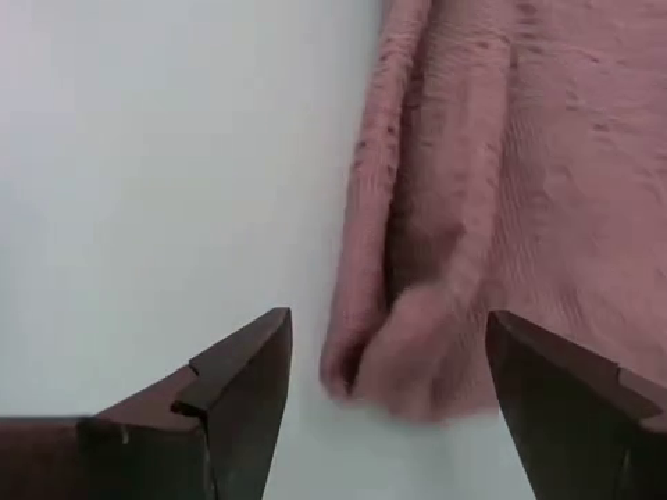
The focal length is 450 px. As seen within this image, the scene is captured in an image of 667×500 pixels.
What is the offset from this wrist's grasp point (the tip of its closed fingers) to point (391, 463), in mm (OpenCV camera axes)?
(6, 52, 41)

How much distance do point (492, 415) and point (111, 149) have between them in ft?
0.677

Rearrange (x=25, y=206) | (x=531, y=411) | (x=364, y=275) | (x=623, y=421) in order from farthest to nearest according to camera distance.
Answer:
(x=25, y=206) > (x=364, y=275) > (x=531, y=411) > (x=623, y=421)

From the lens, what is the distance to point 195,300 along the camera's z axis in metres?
0.183

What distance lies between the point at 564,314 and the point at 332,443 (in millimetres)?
92

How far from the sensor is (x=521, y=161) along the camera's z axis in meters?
0.174

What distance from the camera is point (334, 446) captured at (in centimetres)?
15.4

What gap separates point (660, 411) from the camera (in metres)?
0.059

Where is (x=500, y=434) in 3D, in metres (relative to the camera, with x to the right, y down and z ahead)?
(0.056, 0.062, 0.148)

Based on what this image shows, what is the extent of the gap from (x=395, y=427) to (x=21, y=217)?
0.190 m

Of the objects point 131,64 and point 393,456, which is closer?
point 393,456

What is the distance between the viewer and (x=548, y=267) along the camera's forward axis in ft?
0.529

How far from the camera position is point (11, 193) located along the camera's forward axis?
0.708 feet

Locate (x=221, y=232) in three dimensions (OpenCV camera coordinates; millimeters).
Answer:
(-48, -7, 196)

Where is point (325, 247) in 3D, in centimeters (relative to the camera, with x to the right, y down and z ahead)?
(-0.3, -0.1, 18.5)

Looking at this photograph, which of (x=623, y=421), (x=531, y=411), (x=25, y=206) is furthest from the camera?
(x=25, y=206)

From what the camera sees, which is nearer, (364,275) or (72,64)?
(364,275)

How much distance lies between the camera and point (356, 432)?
0.507 ft

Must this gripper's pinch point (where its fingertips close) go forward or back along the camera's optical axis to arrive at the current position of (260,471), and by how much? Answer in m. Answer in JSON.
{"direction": "back", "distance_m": 0.028}

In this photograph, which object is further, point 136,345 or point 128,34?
point 128,34

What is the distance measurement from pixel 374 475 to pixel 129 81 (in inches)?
8.70

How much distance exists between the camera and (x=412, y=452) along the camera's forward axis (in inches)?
5.90

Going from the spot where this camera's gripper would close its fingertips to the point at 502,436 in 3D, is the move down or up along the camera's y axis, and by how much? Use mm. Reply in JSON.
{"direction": "down", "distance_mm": 43}

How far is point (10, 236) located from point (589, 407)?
23.4 centimetres

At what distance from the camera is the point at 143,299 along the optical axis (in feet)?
0.610

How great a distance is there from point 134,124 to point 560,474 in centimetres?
22.9

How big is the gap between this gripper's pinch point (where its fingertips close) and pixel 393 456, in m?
0.065
